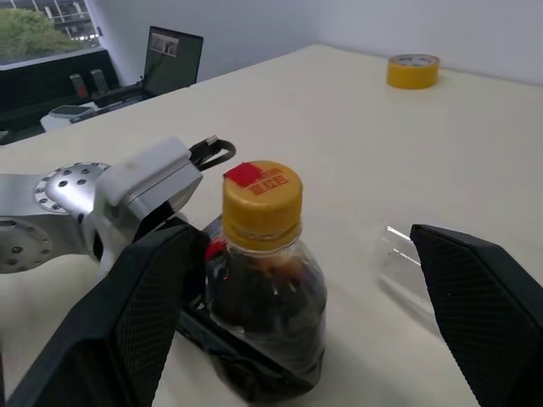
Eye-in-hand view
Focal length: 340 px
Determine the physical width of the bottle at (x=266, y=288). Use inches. Roughly 2.0 inches.
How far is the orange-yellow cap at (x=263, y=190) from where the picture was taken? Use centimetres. Around 11.5 centimetres.
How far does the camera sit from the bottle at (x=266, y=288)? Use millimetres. I'd estimate 131 millimetres.
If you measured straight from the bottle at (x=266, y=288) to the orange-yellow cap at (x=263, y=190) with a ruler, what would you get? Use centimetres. The distance is about 4.1 centimetres.
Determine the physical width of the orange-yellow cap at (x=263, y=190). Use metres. Around 0.027 metres across.
